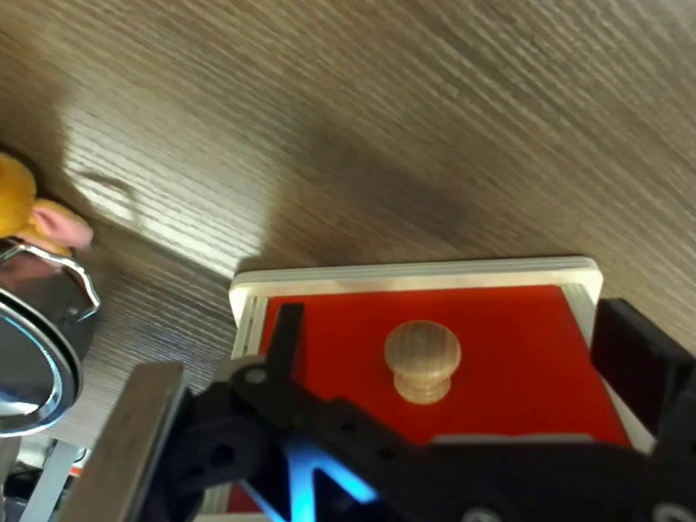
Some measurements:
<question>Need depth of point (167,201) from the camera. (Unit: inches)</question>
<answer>8.2 in.</answer>
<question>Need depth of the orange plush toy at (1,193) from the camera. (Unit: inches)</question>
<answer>7.0 in.</answer>
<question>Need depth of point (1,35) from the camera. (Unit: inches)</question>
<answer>6.7 in.</answer>
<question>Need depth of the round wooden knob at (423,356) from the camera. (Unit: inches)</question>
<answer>6.5 in.</answer>
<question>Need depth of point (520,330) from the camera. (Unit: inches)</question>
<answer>7.4 in.</answer>
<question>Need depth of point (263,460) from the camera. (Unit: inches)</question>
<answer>4.6 in.</answer>
